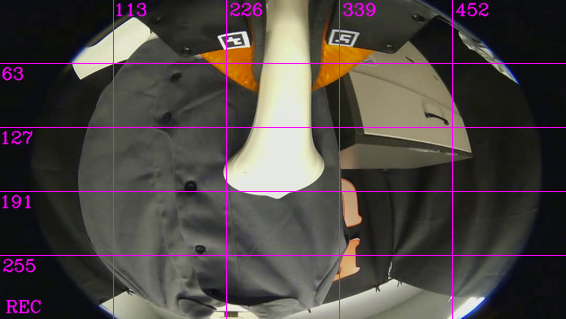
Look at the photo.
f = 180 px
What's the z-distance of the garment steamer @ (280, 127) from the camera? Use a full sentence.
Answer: Measured from the camera, the garment steamer @ (280, 127) is 12.3 centimeters away.
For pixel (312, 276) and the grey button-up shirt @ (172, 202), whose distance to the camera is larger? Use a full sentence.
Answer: Of pixel (312, 276) and the grey button-up shirt @ (172, 202), the one with the larger depth is pixel (312, 276).
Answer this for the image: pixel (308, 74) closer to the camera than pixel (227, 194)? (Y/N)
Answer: Y
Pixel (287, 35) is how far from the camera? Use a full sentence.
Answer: The camera sees pixel (287, 35) at a depth of 8.1 centimeters.
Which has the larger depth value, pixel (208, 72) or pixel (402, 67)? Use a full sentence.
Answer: As for pixel (208, 72) and pixel (402, 67), the farther away is pixel (402, 67).
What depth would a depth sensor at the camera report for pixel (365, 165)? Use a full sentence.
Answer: Pixel (365, 165) lies at roughly 44.5 centimeters from the camera.
